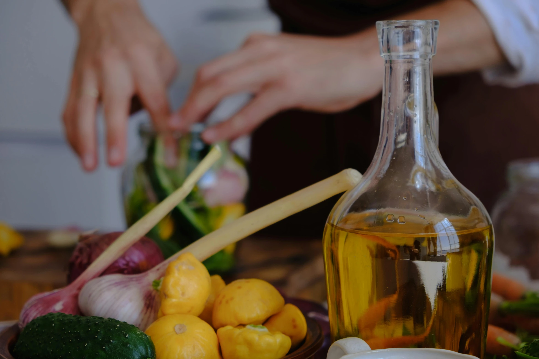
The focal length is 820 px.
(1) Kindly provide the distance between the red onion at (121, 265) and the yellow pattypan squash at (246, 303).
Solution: Measured in 3D, the distance from the red onion at (121, 265) to the yellow pattypan squash at (246, 303) is 134 mm.
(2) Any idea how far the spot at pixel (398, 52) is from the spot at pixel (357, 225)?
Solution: The estimated distance from the spot at pixel (357, 225) to the spot at pixel (398, 52) is 132 mm.
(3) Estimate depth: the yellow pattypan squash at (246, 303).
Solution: The yellow pattypan squash at (246, 303) sits 633 mm from the camera.
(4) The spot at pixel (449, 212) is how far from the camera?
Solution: From the viewpoint of this photo, the spot at pixel (449, 212) is 607 mm away.
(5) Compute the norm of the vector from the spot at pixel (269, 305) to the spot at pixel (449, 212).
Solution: distance from the spot at pixel (269, 305) to the spot at pixel (449, 212) is roughly 156 mm
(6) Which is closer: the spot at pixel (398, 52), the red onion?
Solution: In the comparison between the spot at pixel (398, 52) and the red onion, the closer to the camera is the spot at pixel (398, 52).
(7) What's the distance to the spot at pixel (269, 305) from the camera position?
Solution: From the viewpoint of this photo, the spot at pixel (269, 305) is 643 mm away.
